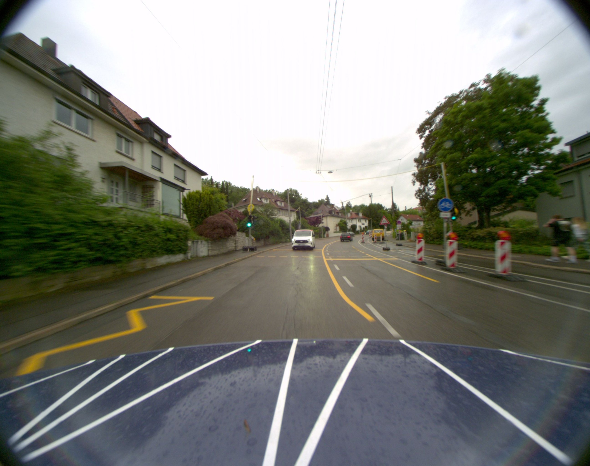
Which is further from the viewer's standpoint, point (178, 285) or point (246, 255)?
point (246, 255)

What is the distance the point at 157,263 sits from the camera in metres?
9.14

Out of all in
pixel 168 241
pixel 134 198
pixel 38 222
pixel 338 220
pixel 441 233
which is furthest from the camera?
pixel 338 220

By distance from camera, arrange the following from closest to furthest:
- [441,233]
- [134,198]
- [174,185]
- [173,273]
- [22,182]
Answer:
[22,182] → [173,273] → [134,198] → [174,185] → [441,233]

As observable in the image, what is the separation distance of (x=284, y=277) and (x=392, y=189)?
40.5m

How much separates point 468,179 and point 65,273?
19492 mm

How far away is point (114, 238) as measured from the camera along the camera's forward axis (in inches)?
271

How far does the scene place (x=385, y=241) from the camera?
1184 inches

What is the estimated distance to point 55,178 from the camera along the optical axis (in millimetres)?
5471

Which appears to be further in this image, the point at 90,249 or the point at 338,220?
the point at 338,220

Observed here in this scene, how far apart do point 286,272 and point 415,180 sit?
1968cm

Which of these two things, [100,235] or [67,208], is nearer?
[67,208]

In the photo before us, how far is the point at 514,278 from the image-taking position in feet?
22.5

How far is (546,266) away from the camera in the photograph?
26.7 feet

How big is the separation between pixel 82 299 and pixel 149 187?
11455 mm

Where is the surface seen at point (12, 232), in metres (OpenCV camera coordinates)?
(-6.09, -0.06, 4.44)

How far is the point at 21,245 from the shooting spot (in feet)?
15.2

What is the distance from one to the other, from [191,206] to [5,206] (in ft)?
34.5

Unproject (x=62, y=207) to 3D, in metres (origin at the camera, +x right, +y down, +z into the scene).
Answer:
(-6.70, -0.79, 5.95)

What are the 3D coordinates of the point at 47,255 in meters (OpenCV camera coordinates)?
(-6.22, 0.50, 5.19)

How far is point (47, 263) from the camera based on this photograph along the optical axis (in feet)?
16.9

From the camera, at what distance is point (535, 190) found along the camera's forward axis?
13139 mm

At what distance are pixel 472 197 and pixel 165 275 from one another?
1994 centimetres
